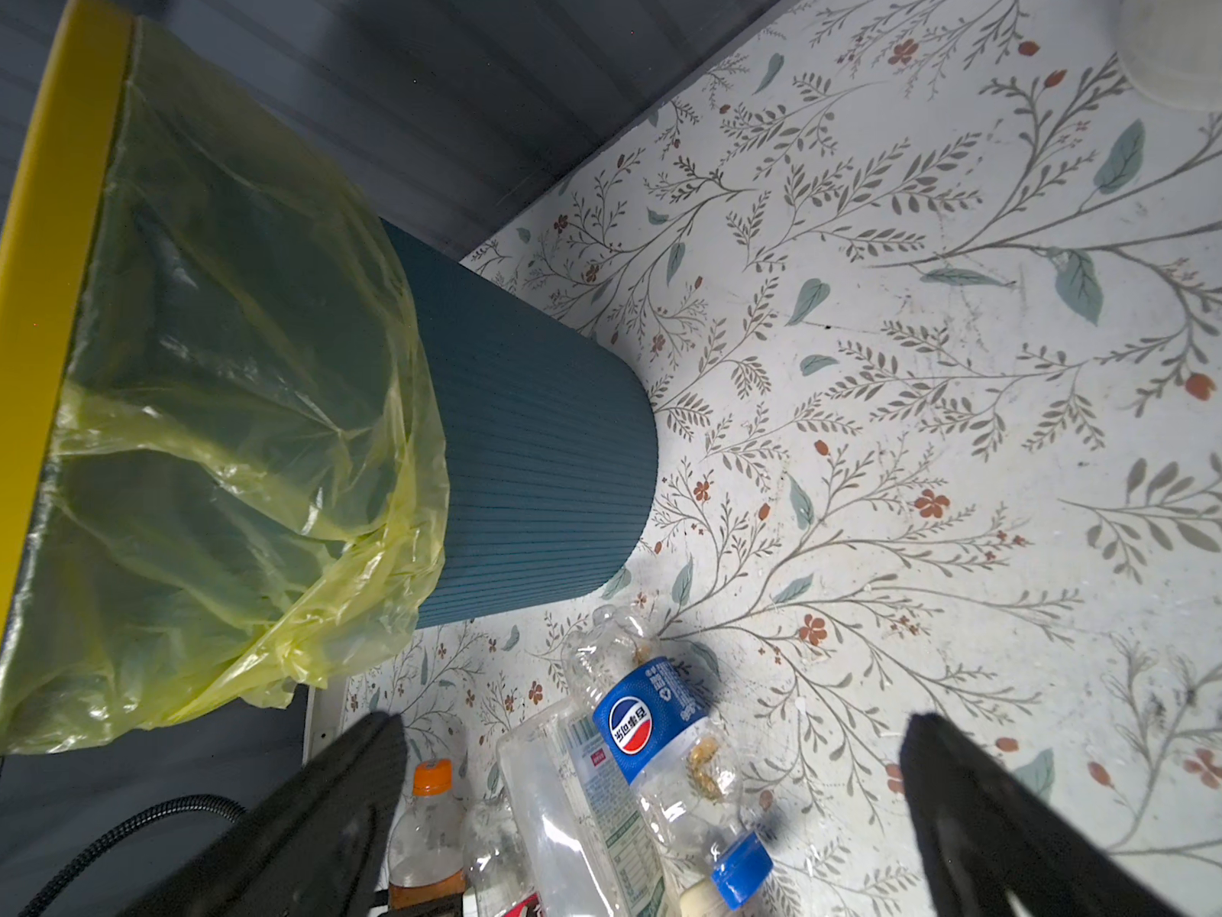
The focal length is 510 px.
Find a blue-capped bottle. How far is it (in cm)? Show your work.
Position in the image: (662, 737)
Endpoints: (627, 780), (722, 730)
Apparent size = √((722 - 627)² + (780 - 730)²) = 107 px
Actual size ≈ 6.1 cm
Distance = focal length · actual size / apparent size = 510 · 6.1 / 107 = 29.1 cm
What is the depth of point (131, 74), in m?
0.15
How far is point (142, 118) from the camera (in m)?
0.15
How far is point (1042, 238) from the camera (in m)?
0.25
